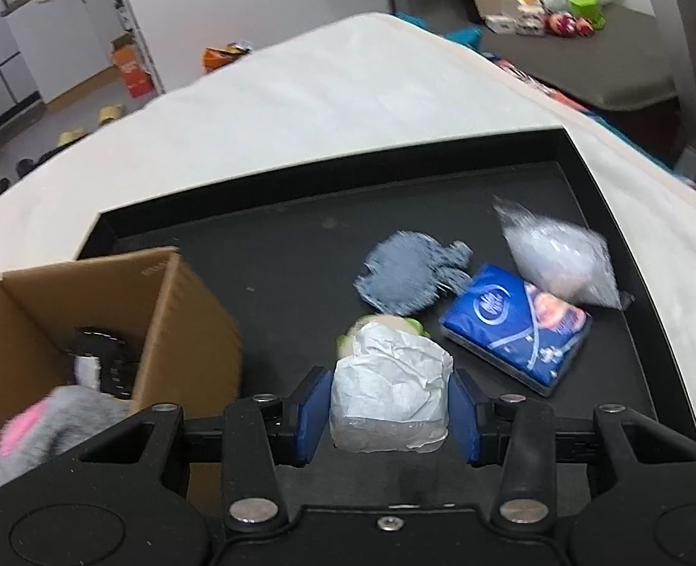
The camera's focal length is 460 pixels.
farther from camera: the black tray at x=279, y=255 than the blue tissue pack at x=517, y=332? Yes
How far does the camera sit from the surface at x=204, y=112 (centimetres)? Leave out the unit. 54.6
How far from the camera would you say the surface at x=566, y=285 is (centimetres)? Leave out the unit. 23.0
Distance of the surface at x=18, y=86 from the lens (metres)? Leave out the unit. 2.343
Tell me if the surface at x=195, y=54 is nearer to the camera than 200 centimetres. Yes
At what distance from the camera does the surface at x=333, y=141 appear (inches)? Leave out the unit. 16.8
